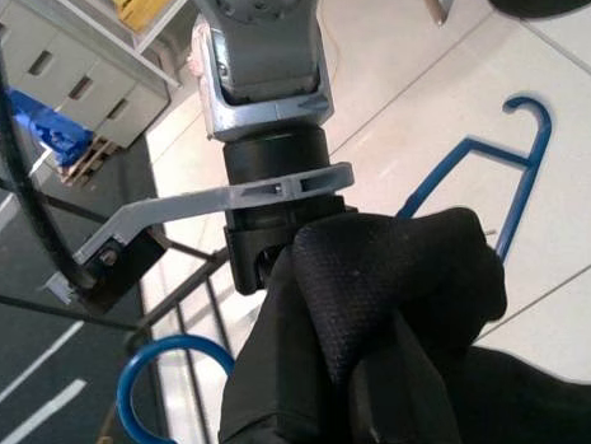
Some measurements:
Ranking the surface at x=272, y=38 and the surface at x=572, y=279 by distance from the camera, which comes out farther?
surface at x=572, y=279
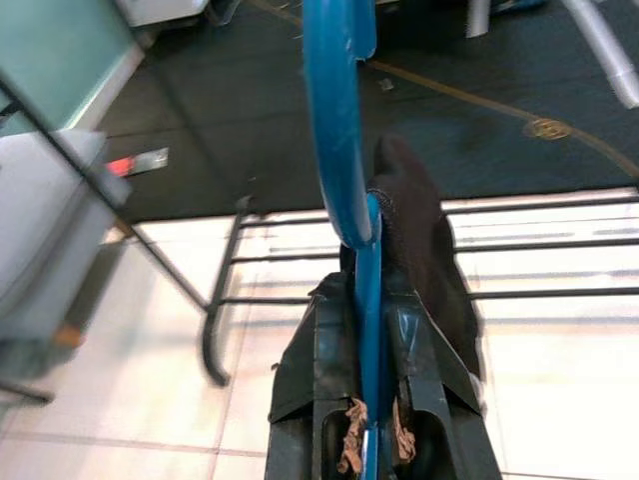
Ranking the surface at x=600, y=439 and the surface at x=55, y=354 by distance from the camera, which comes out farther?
surface at x=55, y=354
